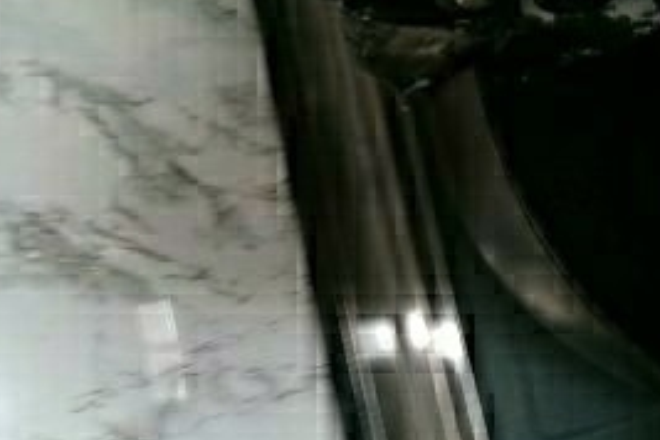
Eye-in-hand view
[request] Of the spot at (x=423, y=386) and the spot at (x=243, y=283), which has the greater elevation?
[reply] The spot at (x=423, y=386)
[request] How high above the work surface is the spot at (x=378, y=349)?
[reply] Around 0.037 m
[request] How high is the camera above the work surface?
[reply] Around 0.247 m
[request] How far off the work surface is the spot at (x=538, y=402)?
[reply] Around 0.030 m
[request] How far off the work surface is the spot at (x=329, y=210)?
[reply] Around 0.037 m
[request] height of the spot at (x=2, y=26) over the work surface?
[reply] Around 0.000 m
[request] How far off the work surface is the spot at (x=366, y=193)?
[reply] Around 0.038 m
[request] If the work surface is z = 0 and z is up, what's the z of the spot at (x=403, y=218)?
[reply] Around 0.039 m
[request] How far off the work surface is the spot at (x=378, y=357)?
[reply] Around 0.037 m
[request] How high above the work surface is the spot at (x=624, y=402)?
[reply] Around 0.029 m
